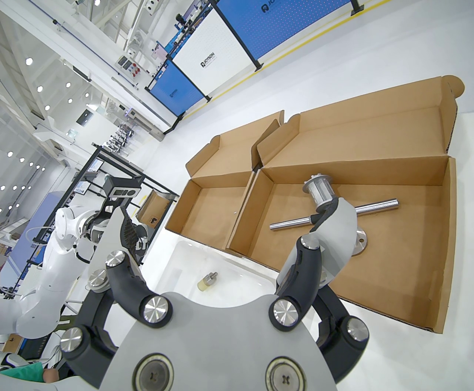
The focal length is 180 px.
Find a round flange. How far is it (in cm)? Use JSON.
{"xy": [361, 243], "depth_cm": 28.4}
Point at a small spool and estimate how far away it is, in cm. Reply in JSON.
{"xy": [318, 186], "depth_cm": 34.5}
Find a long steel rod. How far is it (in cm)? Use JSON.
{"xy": [390, 204], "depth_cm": 28.1}
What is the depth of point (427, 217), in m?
0.250
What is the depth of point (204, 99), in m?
4.017
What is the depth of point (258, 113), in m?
2.117
